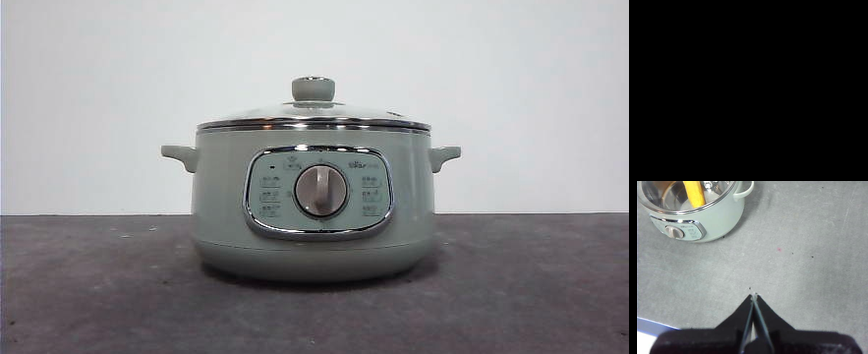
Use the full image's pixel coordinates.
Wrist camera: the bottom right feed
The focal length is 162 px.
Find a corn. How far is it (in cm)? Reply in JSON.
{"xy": [695, 193], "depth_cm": 40.6}
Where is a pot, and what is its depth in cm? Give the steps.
Pixel: (720, 221)
Edges: (647, 211), (742, 211)
Size in the image = 742 - 647 = 95 px
True size ≈ 21.6 cm
Depth = focal length * true size / size in the image = 162 * 21.6 / 95 = 36.8 cm
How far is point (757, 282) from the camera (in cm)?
41.1
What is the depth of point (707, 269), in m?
0.423
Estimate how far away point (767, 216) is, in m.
0.478
